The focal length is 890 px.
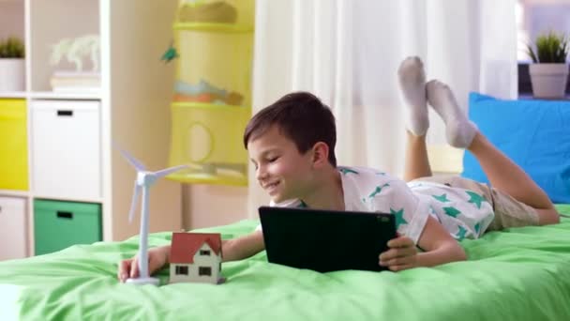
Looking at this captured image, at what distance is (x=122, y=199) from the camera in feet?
10.8

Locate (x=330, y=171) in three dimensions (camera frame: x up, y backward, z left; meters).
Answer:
(-0.02, -1.81, -0.09)

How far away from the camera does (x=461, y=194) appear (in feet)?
7.09

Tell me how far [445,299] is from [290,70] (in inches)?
78.2

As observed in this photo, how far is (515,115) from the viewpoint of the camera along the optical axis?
2.54 meters

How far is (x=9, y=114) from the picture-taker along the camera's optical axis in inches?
135

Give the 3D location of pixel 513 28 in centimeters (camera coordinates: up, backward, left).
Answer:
(41, -278, -71)

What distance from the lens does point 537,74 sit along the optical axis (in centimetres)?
288

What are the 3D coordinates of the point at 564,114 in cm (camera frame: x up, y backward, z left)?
(13, -248, -78)

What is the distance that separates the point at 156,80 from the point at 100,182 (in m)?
0.49

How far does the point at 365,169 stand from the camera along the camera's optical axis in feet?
6.12

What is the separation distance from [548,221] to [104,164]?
1670 mm

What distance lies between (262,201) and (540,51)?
1.10 m

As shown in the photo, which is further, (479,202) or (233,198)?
(233,198)

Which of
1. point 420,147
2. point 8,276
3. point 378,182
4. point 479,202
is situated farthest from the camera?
point 420,147

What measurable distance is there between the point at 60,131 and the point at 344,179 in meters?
1.78

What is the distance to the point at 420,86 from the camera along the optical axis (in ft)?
7.89

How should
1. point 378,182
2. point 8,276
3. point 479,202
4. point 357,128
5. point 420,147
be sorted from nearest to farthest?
point 8,276, point 378,182, point 479,202, point 420,147, point 357,128

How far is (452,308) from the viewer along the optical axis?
1319mm

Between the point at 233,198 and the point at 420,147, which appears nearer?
the point at 420,147

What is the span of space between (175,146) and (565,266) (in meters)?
1.86

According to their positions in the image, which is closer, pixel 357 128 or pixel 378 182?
pixel 378 182

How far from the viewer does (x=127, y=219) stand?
3.32m
